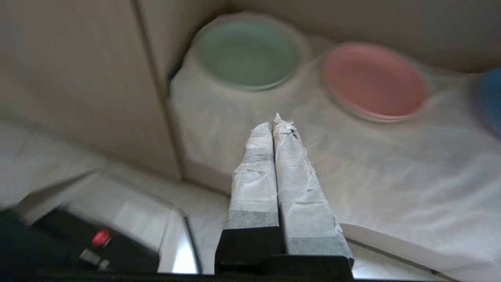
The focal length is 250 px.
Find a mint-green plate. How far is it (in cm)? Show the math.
Pixel: (247, 52)
Edge pixels: (198, 56), (298, 56)
Size in pixels = 298 - 198 = 100 px
Real size ≈ 19.8 cm
Depth = focal length · real size / size in pixels = 250 · 19.8 / 100 = 49.5 cm
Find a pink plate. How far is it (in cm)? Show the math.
Pixel: (374, 81)
Edge pixels: (325, 58), (422, 105)
Size in pixels = √((422 - 325)² + (105 - 58)²) = 108 px
Real size ≈ 18.7 cm
Depth = focal length · real size / size in pixels = 250 · 18.7 / 108 = 43.3 cm
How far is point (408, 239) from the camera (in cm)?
55.3
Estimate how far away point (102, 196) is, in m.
0.563
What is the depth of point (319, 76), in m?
0.473
